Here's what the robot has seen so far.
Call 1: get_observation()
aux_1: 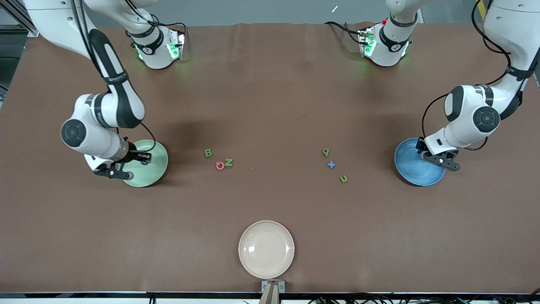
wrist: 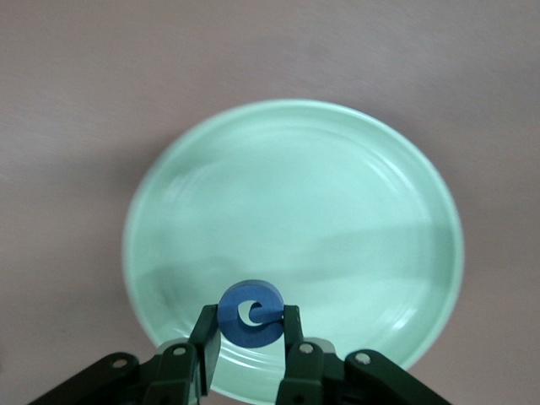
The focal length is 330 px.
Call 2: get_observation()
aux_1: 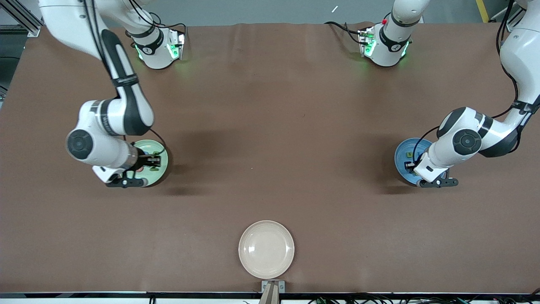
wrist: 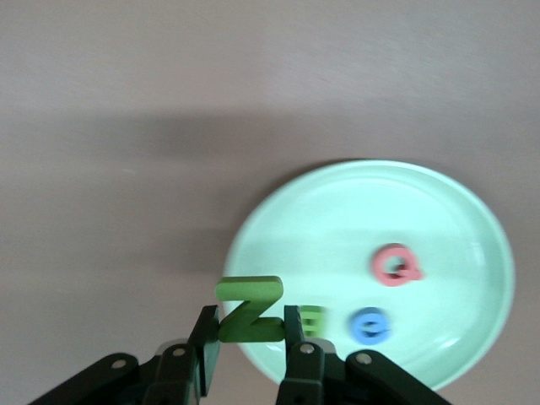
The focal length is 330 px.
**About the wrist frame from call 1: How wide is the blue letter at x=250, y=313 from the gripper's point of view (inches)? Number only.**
1.2

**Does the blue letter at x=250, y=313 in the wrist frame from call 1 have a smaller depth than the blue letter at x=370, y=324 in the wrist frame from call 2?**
Yes.

